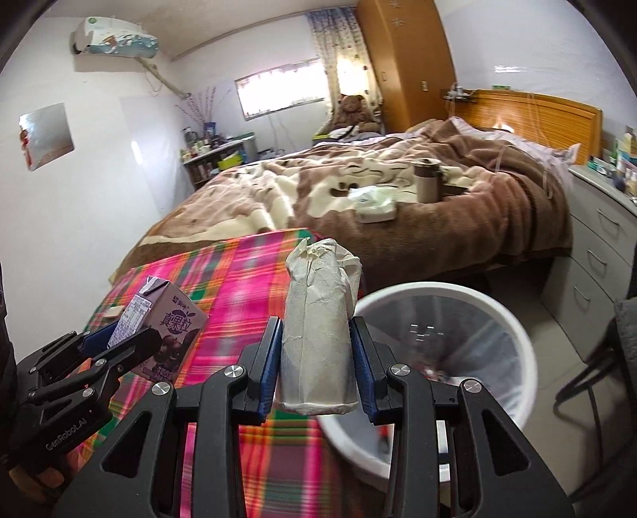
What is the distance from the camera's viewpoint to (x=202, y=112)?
2.202m

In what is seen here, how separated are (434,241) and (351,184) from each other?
14.83 inches

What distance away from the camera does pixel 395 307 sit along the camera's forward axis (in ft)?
0.999

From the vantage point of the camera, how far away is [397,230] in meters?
0.574

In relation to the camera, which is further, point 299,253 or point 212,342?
point 212,342

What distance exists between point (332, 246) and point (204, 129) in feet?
9.655

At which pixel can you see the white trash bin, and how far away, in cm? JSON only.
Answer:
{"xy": [514, 323], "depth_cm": 20.1}

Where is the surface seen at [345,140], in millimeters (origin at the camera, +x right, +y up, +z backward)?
(306, 1152, -2062)

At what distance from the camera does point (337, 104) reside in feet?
6.965

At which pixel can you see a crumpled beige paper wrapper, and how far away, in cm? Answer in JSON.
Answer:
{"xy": [319, 319], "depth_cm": 10.1}

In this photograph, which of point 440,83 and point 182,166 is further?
point 182,166

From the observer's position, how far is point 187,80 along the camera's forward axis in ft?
6.416

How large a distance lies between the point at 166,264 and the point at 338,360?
0.572 meters

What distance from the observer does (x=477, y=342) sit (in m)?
0.259

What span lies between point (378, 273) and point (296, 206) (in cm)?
35.6

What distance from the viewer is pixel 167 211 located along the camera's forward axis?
1.873 metres

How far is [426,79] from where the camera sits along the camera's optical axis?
1393 mm

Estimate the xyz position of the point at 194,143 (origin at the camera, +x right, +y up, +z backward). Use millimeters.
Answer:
(-1292, 1334, -2242)
